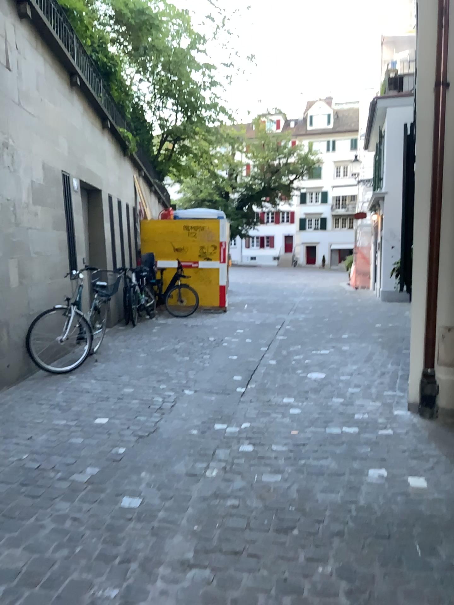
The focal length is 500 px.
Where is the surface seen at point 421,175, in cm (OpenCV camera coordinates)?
(146, -91, 379)

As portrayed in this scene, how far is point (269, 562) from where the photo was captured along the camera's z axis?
2088mm

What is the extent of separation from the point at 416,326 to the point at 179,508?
226 centimetres

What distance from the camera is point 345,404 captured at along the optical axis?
4.24 meters

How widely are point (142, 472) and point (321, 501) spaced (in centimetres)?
104

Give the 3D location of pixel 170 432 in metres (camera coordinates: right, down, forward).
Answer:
(-0.40, 0.99, 3.63)

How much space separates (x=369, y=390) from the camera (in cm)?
462

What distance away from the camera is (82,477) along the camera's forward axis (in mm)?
2824

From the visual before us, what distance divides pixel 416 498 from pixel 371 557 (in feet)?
2.03

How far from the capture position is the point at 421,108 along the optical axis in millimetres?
3795

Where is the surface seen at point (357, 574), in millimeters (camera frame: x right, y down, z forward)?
(521, 1108, 2004)

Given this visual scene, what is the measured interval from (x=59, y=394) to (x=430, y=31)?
13.7ft

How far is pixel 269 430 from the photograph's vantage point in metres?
3.70

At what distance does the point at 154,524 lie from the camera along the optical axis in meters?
2.37

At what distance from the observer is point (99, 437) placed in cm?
345

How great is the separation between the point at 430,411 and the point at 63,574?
287cm

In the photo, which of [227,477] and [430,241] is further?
[430,241]

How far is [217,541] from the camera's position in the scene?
225 centimetres

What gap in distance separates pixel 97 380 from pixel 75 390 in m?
0.38
